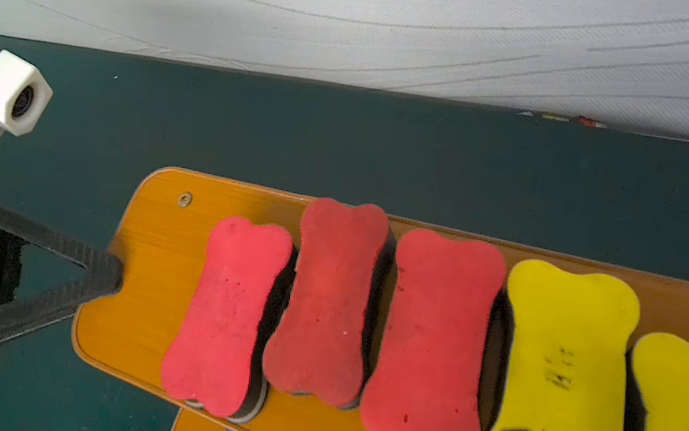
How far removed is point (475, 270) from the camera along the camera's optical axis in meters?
0.192

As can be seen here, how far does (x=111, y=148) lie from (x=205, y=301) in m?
0.330

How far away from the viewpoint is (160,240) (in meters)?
0.240

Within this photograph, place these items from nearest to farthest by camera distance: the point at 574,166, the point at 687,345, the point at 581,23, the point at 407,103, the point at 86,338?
1. the point at 687,345
2. the point at 86,338
3. the point at 581,23
4. the point at 574,166
5. the point at 407,103

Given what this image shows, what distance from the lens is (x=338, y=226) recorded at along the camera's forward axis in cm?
20.4

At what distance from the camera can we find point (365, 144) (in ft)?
1.406

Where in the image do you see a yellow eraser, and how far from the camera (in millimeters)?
(567, 358), 174 millimeters

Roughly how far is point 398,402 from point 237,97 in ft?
1.181

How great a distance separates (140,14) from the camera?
1.493ft

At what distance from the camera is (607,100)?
397 millimetres

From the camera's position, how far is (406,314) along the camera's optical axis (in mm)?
187

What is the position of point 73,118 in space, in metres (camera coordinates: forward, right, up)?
(0.491, -0.290, 0.097)

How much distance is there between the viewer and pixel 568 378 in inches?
6.73

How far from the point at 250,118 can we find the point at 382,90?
0.121 metres

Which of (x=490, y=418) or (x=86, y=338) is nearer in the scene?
(x=490, y=418)

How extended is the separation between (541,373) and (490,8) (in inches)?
10.09

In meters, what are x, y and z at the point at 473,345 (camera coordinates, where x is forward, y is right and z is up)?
(0.181, 0.041, -0.039)

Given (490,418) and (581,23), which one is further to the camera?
(581,23)
